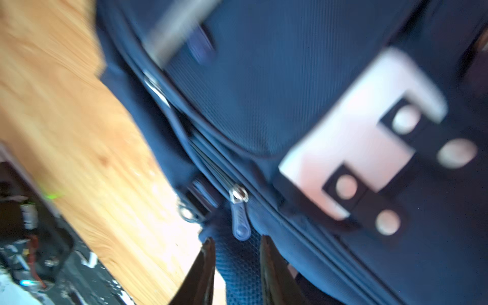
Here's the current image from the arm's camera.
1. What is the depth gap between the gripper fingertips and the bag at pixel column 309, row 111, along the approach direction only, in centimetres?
5.8
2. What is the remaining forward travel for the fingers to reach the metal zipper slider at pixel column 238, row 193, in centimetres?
4.4
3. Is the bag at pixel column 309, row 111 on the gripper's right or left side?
right
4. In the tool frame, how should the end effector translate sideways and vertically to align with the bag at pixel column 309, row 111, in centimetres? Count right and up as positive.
(5.2, 5.4)
